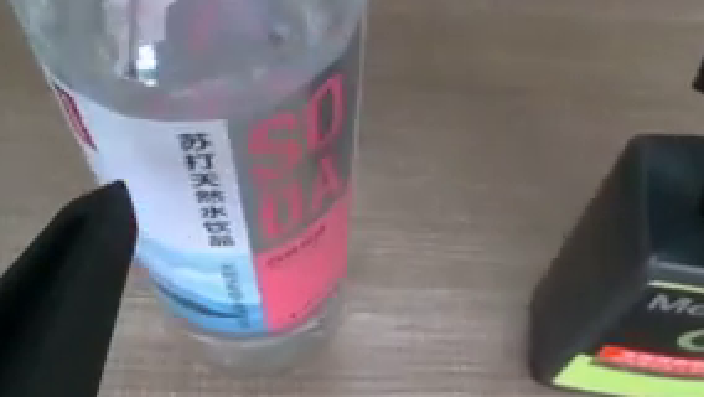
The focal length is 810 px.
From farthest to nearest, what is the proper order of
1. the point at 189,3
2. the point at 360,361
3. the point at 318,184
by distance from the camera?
the point at 360,361 > the point at 318,184 > the point at 189,3

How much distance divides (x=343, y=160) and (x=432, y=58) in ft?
0.529

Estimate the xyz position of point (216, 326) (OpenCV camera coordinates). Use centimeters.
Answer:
(-3.6, 3.4, 21.5)

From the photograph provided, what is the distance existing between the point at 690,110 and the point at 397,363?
15.6cm

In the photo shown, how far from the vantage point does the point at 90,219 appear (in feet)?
0.348

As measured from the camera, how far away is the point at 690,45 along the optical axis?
1.084 ft

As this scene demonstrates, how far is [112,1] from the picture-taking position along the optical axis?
0.120m

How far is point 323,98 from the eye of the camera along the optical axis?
5.54 inches

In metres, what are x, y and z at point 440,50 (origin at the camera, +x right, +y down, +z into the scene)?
(0.035, -0.058, 0.322)

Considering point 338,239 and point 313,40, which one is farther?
point 338,239

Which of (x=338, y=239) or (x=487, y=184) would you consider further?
(x=487, y=184)

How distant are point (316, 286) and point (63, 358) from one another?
0.400 feet

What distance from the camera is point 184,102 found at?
5.09 inches

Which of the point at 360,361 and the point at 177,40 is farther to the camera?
the point at 360,361

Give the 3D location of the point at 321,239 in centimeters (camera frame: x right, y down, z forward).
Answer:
(-0.7, 0.9, 18.7)

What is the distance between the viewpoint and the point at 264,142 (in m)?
0.141

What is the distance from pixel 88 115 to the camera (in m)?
0.137

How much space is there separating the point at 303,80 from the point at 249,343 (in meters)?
0.114

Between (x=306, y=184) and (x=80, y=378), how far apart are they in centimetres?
7.2

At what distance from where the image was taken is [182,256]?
17.3 centimetres

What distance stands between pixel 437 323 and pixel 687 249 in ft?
0.364

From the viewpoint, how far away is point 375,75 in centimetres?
31.4

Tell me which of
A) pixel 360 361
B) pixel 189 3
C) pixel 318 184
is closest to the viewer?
pixel 189 3
